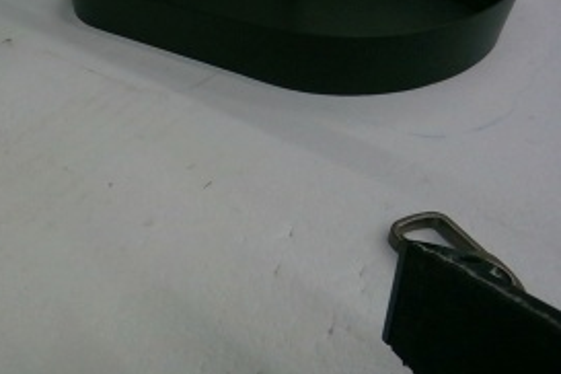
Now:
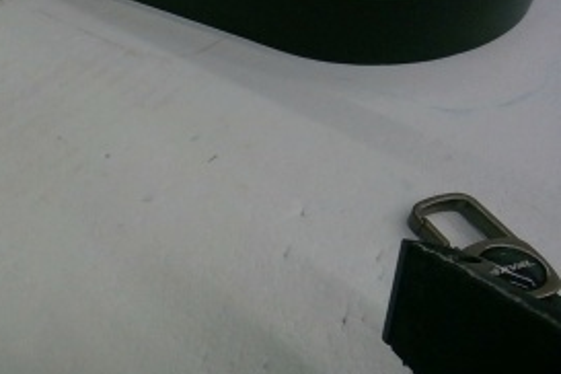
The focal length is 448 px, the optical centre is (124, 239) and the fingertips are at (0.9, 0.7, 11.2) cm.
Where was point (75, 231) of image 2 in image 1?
[81, 254]
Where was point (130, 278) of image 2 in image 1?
[132, 296]
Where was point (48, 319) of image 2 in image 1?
[57, 335]
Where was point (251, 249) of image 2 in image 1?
[244, 267]
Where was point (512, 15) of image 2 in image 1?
[481, 48]
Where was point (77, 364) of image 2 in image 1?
out of view
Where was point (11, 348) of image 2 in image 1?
[23, 362]
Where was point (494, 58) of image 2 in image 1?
[465, 88]
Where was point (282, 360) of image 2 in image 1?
[273, 368]
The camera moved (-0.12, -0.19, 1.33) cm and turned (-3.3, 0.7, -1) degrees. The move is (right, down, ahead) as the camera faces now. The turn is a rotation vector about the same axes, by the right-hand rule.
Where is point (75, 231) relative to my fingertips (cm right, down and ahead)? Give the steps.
In image 1: (81, 254)
Lens distortion: small
Corrected for the turn = (81, 254) rotated by (3.3, -0.7, 1) degrees = (75, 227)
Shift in y = 227 − 231 = -4 px, too small to triangulate
Estimated depth ≈ 16.7 cm
Right of the camera = (x − centre x) × depth / focal length = (75 − 124) × 16.7 / 448 = -1.8 cm
Down from the camera = (y − centre y) × depth / focal length = (231 − 239) × 16.7 / 448 = -0.3 cm
Offset = (right, down, depth) − fingertips = (-1.8, -0.3, 16.7) − (0.9, 0.7, 11.2) = (-2.7, -1.0, 5.5) cm
Between the fingers? no
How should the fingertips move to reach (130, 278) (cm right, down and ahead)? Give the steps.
In image 1: (132, 296)
Lens distortion: small
Corrected for the turn = (132, 296) rotated by (3.3, -0.7, 1) degrees = (126, 270)
Shift in y = 270 − 278 = -8 px, too small to triangulate
Estimated depth ≈ 15.1 cm
Right of the camera = (x − centre x) × depth / focal length = (130 − 124) × 15.1 / 448 = 0.2 cm
Down from the camera = (y − centre y) × depth / focal length = (278 − 239) × 15.1 / 448 = 1.3 cm
Offset = (right, down, depth) − fingertips = (0.2, 1.3, 15.1) − (0.9, 0.7, 11.2) = (-0.7, 0.6, 3.9) cm
Between the fingers? no
